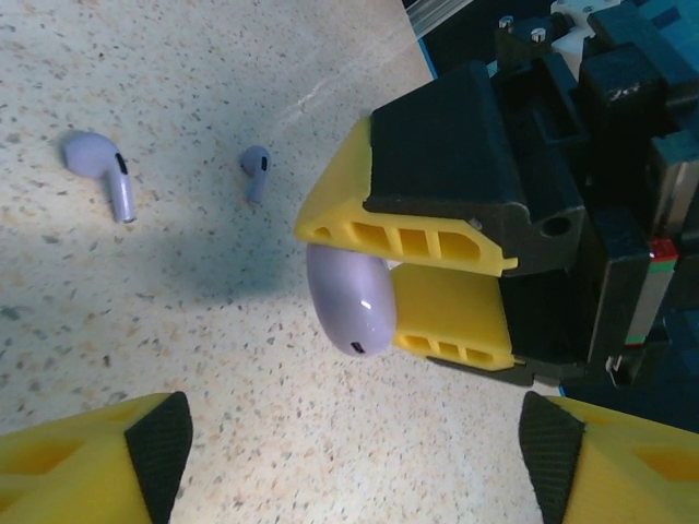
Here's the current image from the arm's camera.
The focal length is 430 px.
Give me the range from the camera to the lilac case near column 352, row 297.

4.9 in

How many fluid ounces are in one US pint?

There are 16 US fluid ounces in one US pint.

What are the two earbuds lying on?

They are lying on a pale, speckled surface.

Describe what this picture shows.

A black and yellow robot gripper holds a small, rounded lilac case above a speckled surface where two matching earbuds lie, with another gripper's yellow and black fingers at the bottom edge.

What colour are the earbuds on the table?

The earbuds are light purple.

